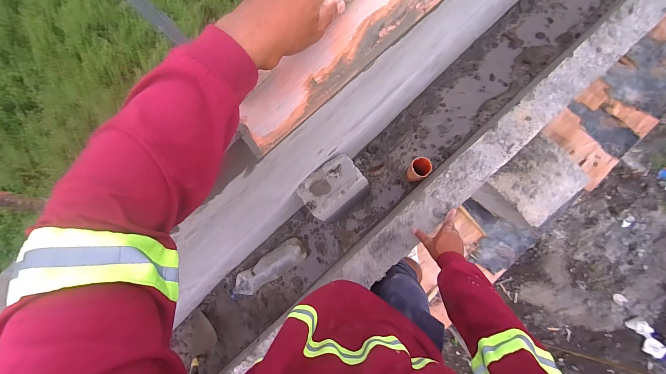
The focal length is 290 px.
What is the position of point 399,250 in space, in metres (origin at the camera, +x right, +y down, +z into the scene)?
(0.173, 0.167, 0.753)

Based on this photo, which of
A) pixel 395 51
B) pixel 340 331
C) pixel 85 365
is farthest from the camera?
pixel 395 51

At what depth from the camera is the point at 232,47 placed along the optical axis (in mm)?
254

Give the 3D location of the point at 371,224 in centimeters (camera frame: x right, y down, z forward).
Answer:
(13.8, 13.3, 102.9)

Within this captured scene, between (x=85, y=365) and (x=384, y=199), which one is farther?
(x=384, y=199)

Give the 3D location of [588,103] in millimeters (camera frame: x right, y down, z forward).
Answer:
(1194, -390, 1351)

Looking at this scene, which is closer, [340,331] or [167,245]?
[167,245]

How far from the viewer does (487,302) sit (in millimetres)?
519

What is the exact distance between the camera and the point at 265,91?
37.6 cm

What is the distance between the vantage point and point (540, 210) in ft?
3.251

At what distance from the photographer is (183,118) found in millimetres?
253

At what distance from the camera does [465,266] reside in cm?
58.6

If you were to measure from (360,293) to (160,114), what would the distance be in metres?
0.517

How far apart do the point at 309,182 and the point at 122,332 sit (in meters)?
0.622

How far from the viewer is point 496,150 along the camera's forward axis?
74.9 centimetres

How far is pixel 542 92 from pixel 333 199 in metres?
0.608

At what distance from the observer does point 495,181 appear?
3.331 ft

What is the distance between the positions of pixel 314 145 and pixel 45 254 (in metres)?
0.492

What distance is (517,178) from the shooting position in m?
1.011

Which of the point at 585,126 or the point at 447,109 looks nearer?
the point at 447,109

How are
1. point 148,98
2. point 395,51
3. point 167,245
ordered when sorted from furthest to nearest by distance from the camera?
point 395,51
point 167,245
point 148,98

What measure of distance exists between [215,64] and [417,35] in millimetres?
467

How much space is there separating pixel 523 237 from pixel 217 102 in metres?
1.468
